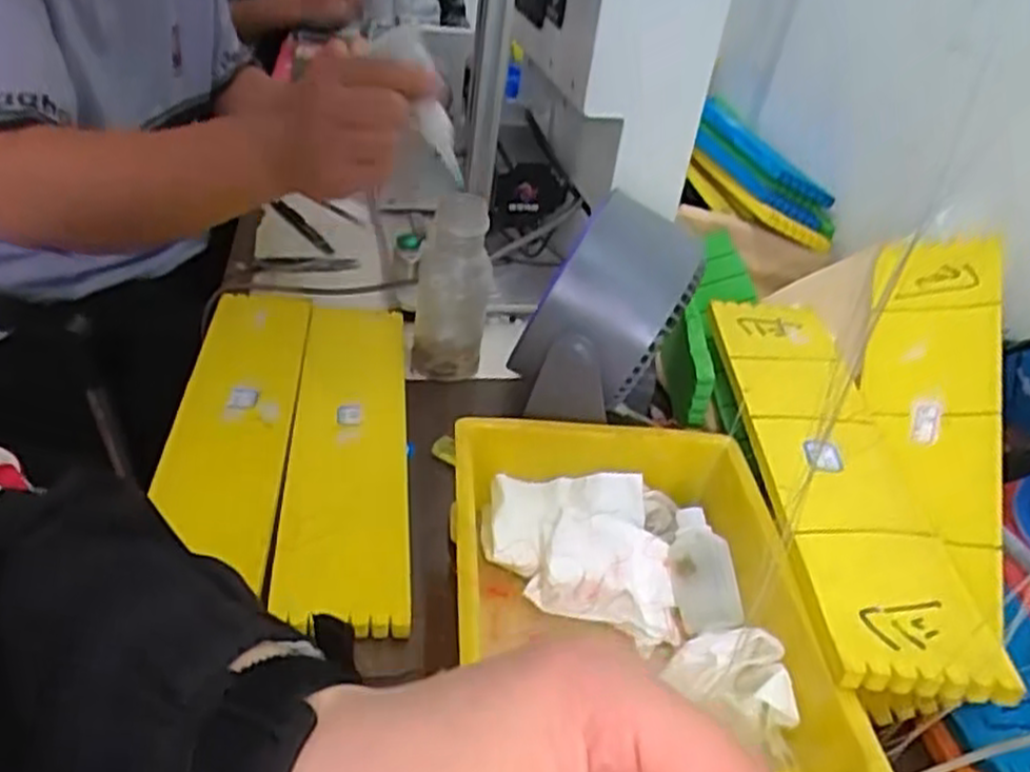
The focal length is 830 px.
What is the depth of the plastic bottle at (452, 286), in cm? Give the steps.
Endpoints: (464, 191), (446, 381)
True size ≈ 15.5 cm
Apparent size = √((464 - 446)² + (381 - 191)²) = 191 px
Distance from the camera = focal length · true size / apparent size = 830 · 15.5 / 191 = 67.4 cm
